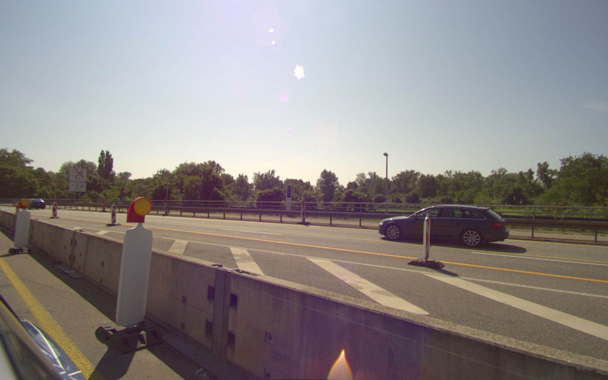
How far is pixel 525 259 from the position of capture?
29.3 feet

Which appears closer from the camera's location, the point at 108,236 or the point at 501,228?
the point at 501,228

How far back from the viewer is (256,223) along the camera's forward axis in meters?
21.0

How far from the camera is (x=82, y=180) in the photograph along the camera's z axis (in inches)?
2090

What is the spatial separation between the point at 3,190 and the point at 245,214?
3370 inches

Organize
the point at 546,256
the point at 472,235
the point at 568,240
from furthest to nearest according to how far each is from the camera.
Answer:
the point at 568,240, the point at 472,235, the point at 546,256

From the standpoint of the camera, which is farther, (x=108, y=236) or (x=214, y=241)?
(x=108, y=236)

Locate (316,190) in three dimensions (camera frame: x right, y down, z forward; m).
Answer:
(1.54, 0.17, 27.87)

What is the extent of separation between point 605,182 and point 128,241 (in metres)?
88.8

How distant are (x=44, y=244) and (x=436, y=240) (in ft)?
42.8

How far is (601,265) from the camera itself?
311 inches

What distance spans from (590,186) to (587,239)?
253 feet

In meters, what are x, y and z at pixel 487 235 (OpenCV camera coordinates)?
(6.38, 1.52, 10.69)

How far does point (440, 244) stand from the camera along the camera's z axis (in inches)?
454

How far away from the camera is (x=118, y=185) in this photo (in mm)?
51338

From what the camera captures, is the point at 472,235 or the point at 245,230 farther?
the point at 245,230

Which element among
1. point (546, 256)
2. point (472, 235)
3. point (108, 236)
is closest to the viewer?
point (546, 256)

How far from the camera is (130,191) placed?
52540mm

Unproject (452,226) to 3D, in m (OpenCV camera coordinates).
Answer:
(5.51, 1.33, 11.35)

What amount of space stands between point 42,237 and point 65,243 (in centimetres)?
303

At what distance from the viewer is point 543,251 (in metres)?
10.1

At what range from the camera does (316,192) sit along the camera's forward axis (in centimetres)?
2720

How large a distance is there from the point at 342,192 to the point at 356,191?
4.33 ft
